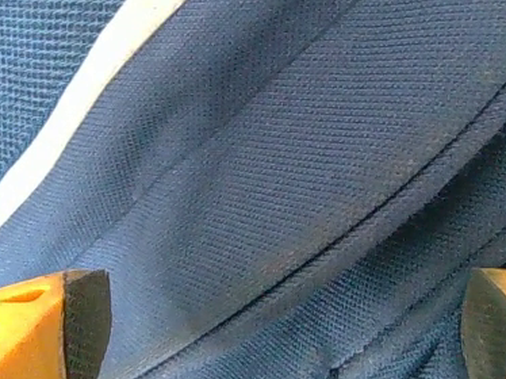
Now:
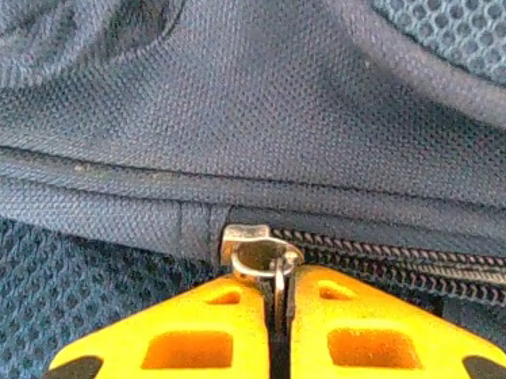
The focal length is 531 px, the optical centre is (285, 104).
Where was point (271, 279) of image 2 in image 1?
moved
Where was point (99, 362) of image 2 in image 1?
on the gripper
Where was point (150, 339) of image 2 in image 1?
on the gripper
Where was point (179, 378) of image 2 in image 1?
on the gripper
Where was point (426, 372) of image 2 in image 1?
on the gripper
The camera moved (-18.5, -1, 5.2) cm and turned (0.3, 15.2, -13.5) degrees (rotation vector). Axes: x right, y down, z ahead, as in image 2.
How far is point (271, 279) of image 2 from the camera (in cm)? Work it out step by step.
In image 1: it moved, so can't triangulate
Estimated depth ≈ 8.3 cm
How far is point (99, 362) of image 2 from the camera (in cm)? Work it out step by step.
In image 1: it moves with the camera, so can't triangulate
Estimated depth ≈ 6.2 cm
